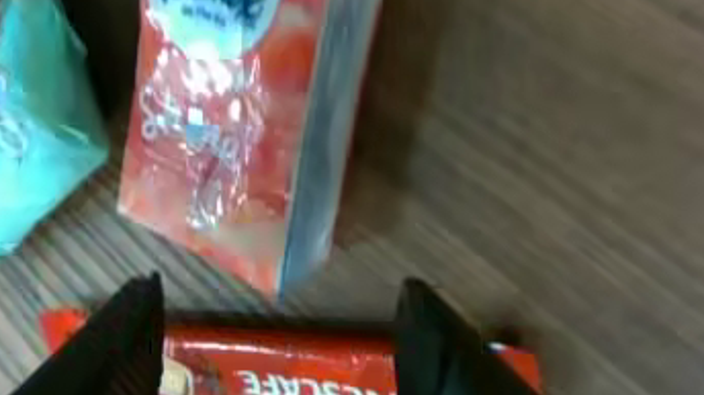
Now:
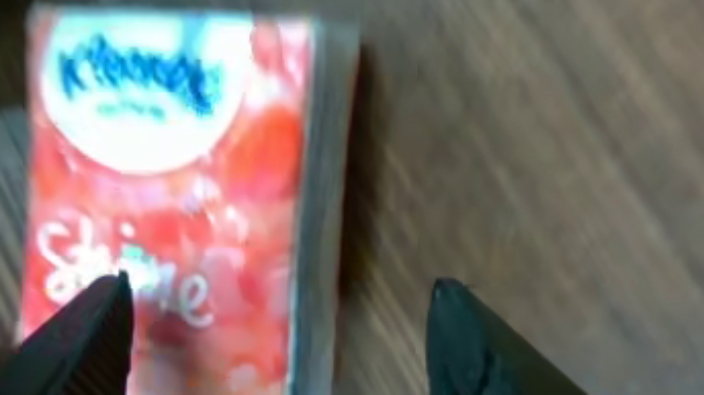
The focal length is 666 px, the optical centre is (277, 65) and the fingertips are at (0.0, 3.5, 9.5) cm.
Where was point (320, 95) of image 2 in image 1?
[333, 25]
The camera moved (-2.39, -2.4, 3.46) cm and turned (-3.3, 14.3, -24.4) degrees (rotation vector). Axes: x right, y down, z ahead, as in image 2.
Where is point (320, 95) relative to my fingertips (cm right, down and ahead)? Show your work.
Same point in image 1: (333, 25)
Lens distortion: small
Corrected for the turn = (333, 25) rotated by (3.3, -14.3, 24.4) degrees = (191, -21)
Disparity in x = 191 - 320 = -129 px
Pixels from centre = 191 - 277 = -86 px
Depth = (focal length × move right - pixels from centre × move ahead) / disparity = (666 × (-2.39) - (-86) × 3.46) / (-129) = (-1591.74 - (-297.56)) / (-129) = -1294.18 / (-129) = 10.0 cm
Right of the camera = (x - centre x) × depth / focal length = (320 - 277) × 10.0 / 666 = 0.6 cm
Down from the camera = (y - centre y) × depth / focal length = (95 - 65) × 10.0 / 666 = 0.5 cm
Offset = (right, down, depth) - fingertips = (0.6, 0.5, 10.0) - (0.0, 3.5, 9.5) = (0.6, -3.0, 0.5) cm
Between the fingers? no
